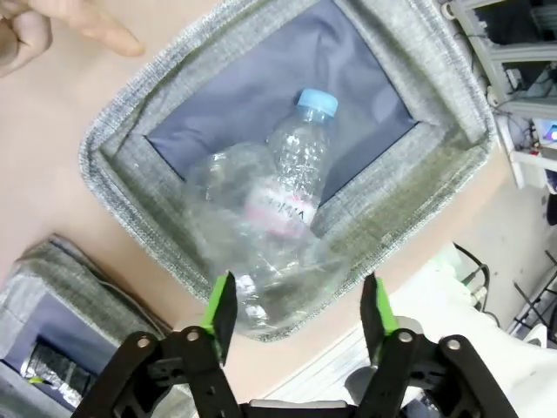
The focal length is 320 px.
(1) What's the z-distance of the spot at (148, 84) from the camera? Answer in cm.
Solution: 19
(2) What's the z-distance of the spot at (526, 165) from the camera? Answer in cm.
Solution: 142
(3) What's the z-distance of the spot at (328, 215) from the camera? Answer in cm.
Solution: 31
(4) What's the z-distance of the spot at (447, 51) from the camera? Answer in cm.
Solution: 22
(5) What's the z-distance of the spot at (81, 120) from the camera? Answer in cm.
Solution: 24
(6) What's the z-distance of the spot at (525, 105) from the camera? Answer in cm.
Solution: 108
